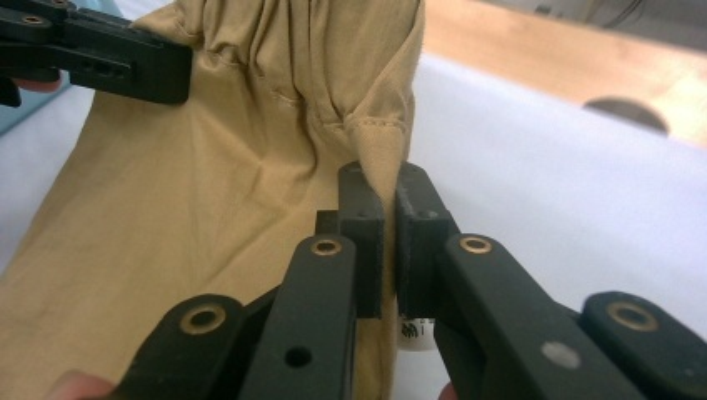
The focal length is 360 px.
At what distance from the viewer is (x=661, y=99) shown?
0.721ft

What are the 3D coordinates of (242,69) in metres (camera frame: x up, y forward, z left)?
(0.046, 0.128, 0.039)

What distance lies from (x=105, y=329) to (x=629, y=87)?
311 millimetres

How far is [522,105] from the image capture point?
208 mm

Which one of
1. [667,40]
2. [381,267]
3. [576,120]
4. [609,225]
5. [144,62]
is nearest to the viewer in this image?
[381,267]

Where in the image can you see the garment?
(184, 225)

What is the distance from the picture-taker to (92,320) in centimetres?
14.2

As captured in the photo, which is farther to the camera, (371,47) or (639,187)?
(639,187)

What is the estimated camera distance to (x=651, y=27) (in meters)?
1.20

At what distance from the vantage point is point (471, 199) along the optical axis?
0.18 metres

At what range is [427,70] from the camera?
234 mm

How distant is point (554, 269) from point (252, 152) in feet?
0.44

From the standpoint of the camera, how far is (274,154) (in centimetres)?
13.5

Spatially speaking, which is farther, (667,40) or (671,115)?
(667,40)

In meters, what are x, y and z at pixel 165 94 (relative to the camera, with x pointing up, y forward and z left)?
(0.041, 0.138, 0.072)

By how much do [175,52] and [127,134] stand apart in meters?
0.05

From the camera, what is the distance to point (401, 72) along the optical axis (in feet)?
0.32

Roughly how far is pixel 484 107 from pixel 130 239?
0.19m
